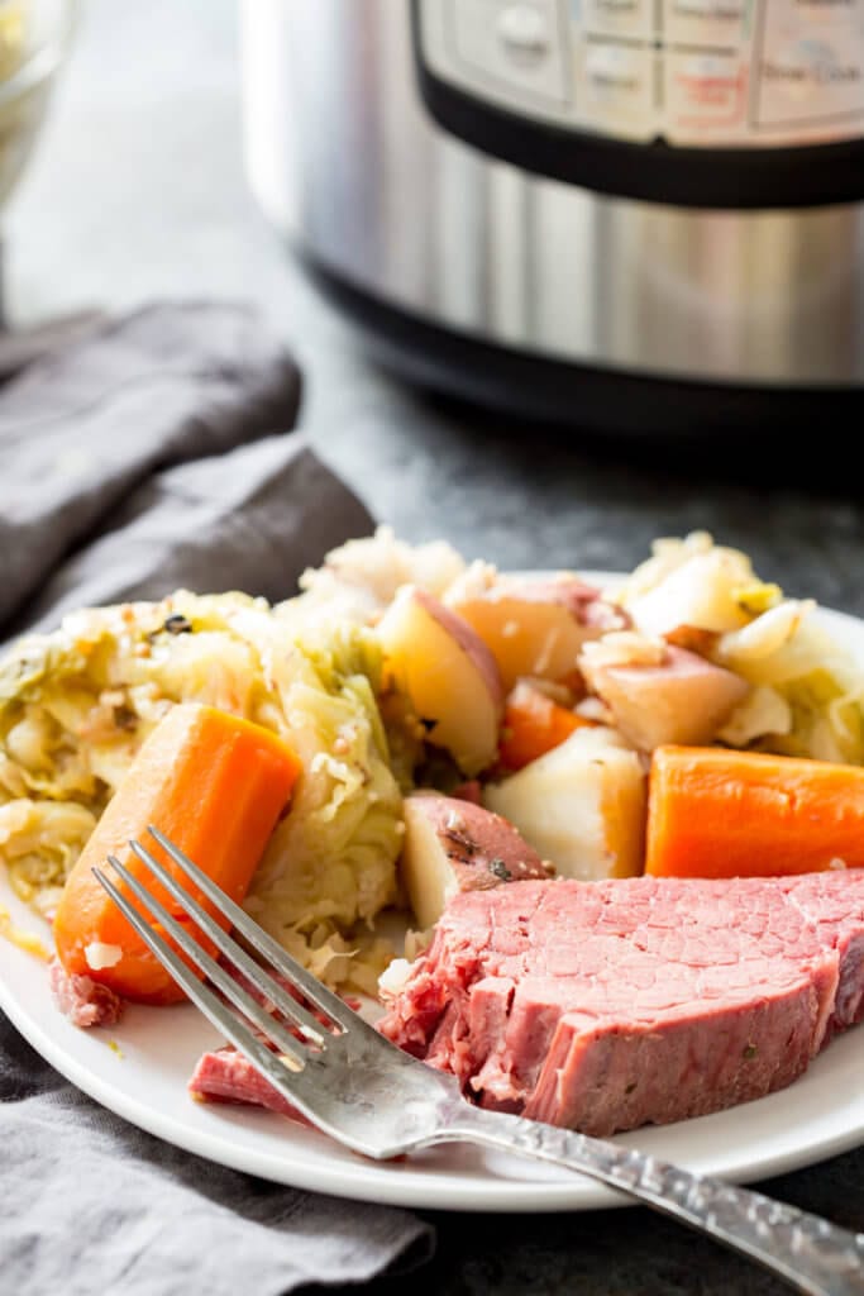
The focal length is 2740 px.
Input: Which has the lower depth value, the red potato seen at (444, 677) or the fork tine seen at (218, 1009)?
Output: The fork tine is nearer the lens.
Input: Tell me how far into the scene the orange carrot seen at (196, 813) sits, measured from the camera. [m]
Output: 0.604 m, roughly.
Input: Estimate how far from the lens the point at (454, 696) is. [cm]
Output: Around 66.1 cm.
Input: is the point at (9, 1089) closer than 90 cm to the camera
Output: Yes.
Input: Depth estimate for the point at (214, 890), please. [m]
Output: About 0.588 m.
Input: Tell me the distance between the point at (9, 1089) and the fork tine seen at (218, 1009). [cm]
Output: Around 6.6 cm.
